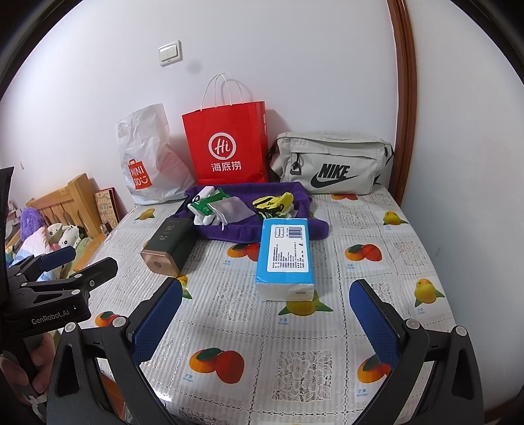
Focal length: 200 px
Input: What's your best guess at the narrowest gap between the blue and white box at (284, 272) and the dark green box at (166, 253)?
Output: 0.15 meters.
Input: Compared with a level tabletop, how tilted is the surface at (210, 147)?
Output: 90 deg.
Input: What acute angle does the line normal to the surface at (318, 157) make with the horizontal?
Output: 26 deg.
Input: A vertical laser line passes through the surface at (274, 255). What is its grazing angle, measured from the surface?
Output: 89 deg.
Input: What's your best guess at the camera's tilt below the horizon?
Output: 33 deg.
